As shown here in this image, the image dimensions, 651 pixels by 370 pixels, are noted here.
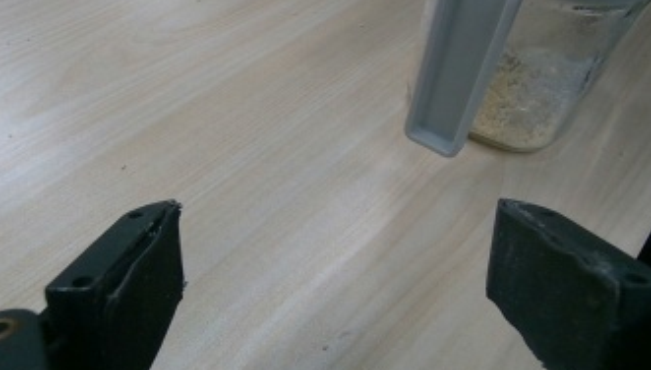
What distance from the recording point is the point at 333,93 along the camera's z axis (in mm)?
217

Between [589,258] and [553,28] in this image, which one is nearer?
[589,258]

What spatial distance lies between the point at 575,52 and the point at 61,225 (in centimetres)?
20.0

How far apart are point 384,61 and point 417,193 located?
0.298ft

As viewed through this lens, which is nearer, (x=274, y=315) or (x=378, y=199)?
(x=274, y=315)

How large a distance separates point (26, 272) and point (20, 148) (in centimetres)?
6.9

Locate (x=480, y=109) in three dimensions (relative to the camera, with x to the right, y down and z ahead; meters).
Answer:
(0.063, -0.031, 0.179)

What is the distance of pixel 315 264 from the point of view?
15.5cm

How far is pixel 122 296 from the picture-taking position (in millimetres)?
65

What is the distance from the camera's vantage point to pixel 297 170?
18.4 centimetres

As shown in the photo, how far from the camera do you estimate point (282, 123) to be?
0.202 metres

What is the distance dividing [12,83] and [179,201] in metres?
0.129

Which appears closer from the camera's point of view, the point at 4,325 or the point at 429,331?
the point at 4,325

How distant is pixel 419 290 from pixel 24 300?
138 millimetres

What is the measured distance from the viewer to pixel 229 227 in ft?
0.539

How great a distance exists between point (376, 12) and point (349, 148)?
11.9 cm

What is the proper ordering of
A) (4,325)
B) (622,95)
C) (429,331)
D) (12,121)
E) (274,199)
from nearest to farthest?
(4,325) < (429,331) < (274,199) < (12,121) < (622,95)

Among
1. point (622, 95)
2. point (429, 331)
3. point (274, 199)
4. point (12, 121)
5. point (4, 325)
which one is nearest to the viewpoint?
point (4, 325)

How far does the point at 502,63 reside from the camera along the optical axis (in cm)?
16.2

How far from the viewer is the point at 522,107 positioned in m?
0.172

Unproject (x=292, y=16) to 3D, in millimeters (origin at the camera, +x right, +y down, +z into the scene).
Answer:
(-21, -103, 264)

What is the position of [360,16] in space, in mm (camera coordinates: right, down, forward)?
(21, -103, 265)

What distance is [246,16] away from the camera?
26.3cm
